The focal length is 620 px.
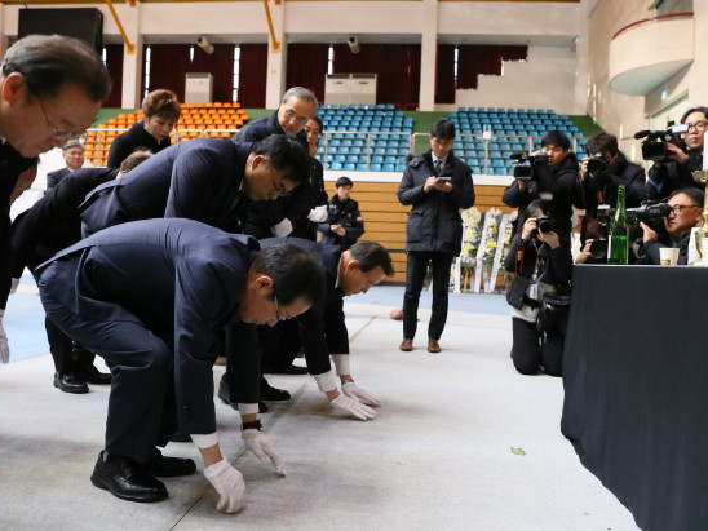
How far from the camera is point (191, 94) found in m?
15.9

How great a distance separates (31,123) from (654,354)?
49.1 inches

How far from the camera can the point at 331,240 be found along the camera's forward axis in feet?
21.0

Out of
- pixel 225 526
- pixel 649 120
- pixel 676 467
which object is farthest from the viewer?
pixel 649 120

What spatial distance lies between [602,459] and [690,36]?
849 centimetres

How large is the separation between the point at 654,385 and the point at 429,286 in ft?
26.5

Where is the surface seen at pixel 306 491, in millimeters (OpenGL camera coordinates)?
(-121, -578, -1579)

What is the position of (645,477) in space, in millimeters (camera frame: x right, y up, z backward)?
(618, -449, -1310)

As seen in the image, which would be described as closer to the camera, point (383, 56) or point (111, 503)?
point (111, 503)

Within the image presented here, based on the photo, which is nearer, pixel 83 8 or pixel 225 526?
pixel 225 526

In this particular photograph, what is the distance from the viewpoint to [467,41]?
1484 centimetres

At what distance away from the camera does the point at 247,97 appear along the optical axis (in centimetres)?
1612

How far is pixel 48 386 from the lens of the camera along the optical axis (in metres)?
2.51

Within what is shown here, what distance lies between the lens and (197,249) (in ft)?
4.62

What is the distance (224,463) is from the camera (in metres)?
1.41

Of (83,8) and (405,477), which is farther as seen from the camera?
(83,8)

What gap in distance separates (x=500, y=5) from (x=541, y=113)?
264 cm

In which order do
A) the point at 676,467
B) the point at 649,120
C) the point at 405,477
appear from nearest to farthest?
the point at 676,467 < the point at 405,477 < the point at 649,120

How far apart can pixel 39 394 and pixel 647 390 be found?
7.02 feet

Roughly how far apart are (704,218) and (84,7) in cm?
1635

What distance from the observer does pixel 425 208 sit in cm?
381

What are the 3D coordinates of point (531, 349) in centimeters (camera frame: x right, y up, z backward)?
(95, -45, -329)

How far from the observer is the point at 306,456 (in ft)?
6.09
